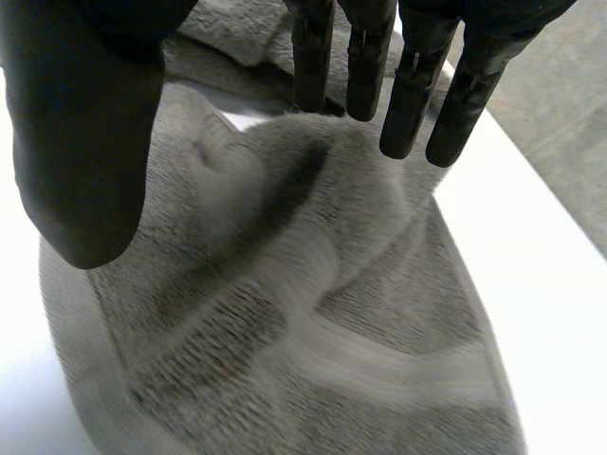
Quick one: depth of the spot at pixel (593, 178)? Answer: The camera is 57.5 cm from the spot at pixel (593, 178).
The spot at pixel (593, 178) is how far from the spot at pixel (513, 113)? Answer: Approximately 17.1 cm.
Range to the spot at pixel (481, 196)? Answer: It's 49.4 cm away.
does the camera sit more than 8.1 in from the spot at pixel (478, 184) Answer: Yes.
